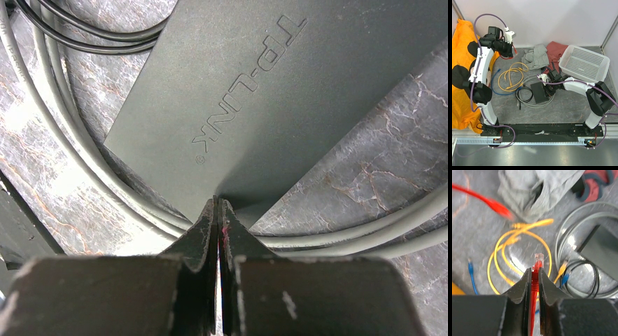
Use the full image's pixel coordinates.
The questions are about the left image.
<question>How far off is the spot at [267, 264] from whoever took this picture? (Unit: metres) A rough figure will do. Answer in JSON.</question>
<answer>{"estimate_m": 0.03}</answer>
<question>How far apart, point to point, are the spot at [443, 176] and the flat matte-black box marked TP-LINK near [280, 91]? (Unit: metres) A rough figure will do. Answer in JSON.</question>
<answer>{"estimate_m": 0.10}</answer>
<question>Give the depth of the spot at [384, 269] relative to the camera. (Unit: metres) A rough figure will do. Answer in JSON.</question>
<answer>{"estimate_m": 0.03}</answer>
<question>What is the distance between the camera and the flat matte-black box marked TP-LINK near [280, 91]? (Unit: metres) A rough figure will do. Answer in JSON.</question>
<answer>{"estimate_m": 0.12}</answer>
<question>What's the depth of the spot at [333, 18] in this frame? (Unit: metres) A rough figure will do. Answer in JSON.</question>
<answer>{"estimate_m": 0.11}</answer>
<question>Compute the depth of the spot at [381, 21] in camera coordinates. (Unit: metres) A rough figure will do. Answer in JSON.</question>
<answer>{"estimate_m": 0.10}</answer>
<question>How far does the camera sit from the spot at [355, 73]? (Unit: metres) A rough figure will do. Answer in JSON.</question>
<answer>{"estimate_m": 0.11}</answer>
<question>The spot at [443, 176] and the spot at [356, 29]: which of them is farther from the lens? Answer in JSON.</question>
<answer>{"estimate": "spot at [443, 176]"}</answer>
